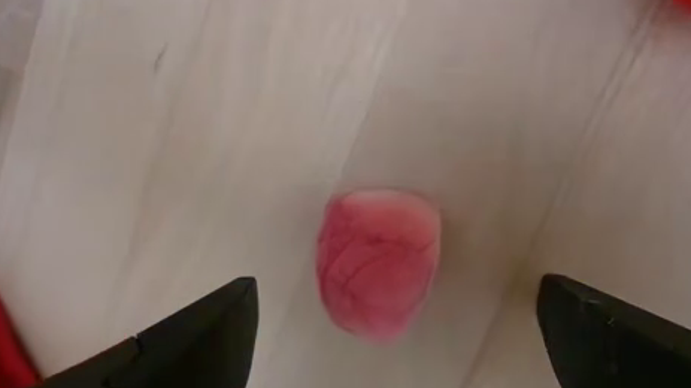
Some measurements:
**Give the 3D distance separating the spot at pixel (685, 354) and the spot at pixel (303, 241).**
The distance is about 7.2 centimeters.

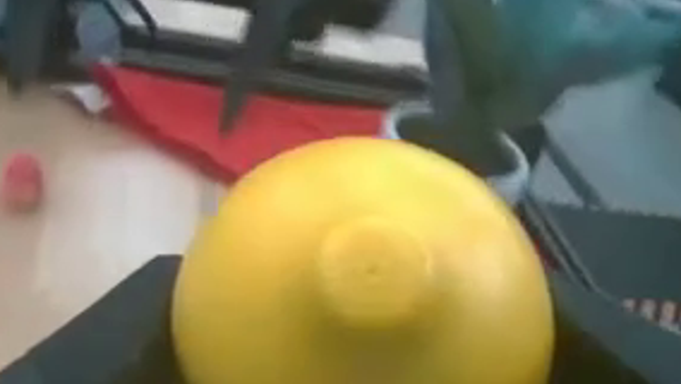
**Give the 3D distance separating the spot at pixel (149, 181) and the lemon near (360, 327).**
The distance is about 45.8 centimeters.

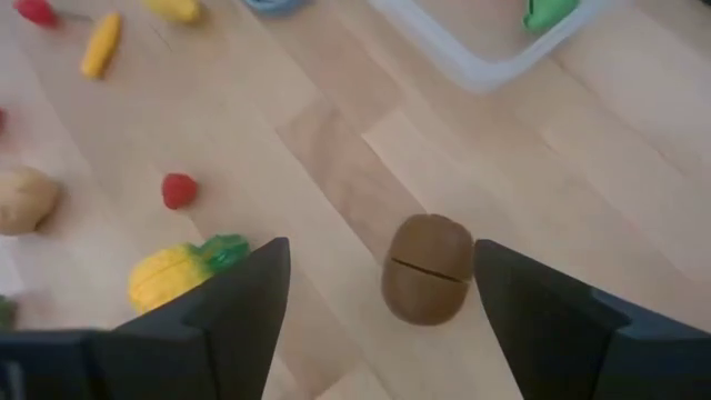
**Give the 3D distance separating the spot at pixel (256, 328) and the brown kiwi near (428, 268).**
The distance is about 13.4 centimeters.

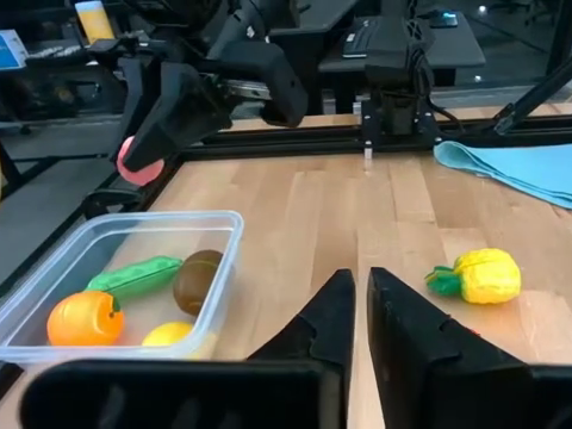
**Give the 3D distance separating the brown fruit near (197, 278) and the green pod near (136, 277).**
The distance is about 7.9 centimeters.

